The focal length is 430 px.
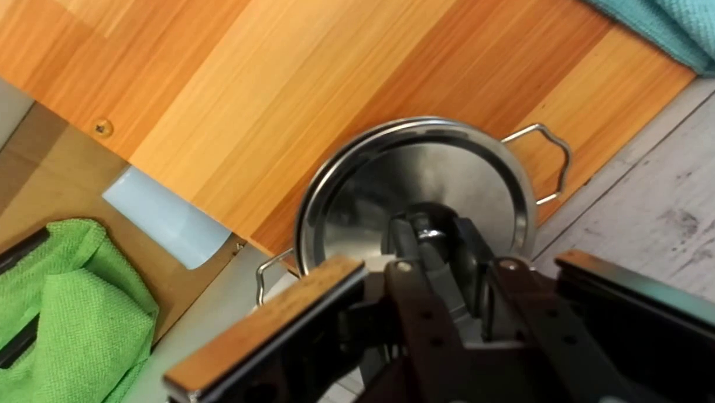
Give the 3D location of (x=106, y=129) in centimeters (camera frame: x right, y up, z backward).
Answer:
(-9.8, 2.8, -17.0)

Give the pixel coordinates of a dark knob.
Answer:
(432, 213)

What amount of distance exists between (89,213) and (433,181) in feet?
0.712

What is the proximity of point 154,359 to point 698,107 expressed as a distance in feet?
1.160

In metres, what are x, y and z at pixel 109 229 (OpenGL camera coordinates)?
(-0.158, -0.018, -0.276)

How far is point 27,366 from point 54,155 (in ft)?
0.451

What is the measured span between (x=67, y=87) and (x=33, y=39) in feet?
0.060

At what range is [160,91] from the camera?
0.553ft

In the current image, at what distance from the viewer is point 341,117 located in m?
0.182

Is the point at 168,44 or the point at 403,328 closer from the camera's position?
the point at 403,328

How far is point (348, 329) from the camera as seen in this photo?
0.393ft

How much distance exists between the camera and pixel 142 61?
6.45 inches

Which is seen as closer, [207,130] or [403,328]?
[403,328]

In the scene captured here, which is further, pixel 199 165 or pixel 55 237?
pixel 55 237

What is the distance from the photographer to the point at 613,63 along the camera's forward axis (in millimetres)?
187

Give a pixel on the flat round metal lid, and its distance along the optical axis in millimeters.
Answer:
(458, 172), 179 millimeters

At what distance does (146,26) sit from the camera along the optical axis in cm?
16.0

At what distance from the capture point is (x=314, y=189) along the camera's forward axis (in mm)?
173

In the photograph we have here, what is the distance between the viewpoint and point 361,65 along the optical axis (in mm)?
175
